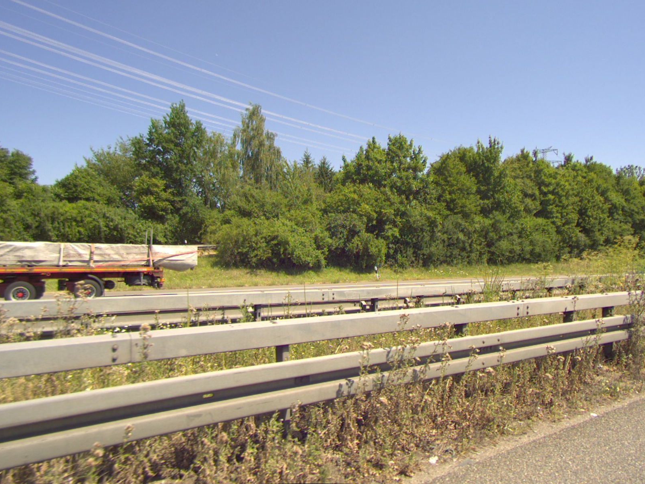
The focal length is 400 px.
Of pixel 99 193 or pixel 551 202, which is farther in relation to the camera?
pixel 551 202

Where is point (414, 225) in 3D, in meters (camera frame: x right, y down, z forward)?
(8.15, -1.39, 35.46)

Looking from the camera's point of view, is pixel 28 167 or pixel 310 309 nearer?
pixel 310 309

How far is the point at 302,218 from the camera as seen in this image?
32692mm

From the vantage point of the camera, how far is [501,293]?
7.47m

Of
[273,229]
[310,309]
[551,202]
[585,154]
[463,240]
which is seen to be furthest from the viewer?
[585,154]

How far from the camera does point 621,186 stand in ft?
195

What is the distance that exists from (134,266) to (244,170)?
37.5 m

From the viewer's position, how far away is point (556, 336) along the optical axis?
14.7 feet

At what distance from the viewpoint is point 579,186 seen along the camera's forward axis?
178 ft

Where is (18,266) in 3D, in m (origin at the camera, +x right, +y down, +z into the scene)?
(-9.37, 0.74, 12.04)

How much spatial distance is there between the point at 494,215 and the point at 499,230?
5.95 feet

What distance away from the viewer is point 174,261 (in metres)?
15.0

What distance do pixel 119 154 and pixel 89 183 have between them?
5.60 m

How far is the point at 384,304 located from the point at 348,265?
26.3m

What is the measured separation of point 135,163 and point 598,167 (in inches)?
2618

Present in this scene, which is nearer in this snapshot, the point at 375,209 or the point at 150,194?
the point at 375,209

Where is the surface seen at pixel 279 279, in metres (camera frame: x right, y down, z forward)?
(-2.56, 2.13, 23.49)

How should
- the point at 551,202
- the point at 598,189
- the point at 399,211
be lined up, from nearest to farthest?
1. the point at 399,211
2. the point at 551,202
3. the point at 598,189

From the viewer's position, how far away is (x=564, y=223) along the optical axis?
47983mm

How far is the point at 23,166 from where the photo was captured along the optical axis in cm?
3772

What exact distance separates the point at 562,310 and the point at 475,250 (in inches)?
1452

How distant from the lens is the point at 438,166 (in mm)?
42339
